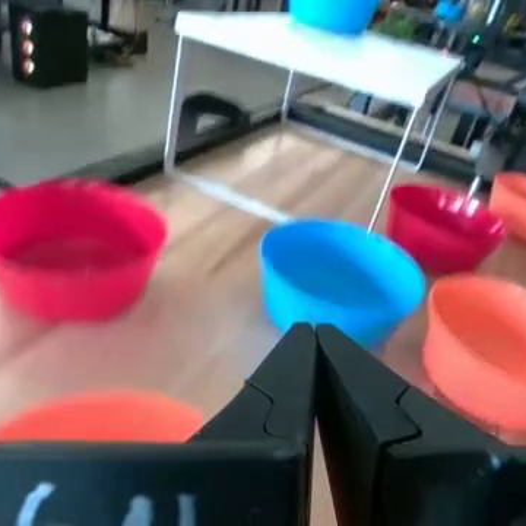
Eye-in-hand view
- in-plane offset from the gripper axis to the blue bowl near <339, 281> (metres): right by 0.04 / down by 0.09
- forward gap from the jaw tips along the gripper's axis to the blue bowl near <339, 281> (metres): 0.26
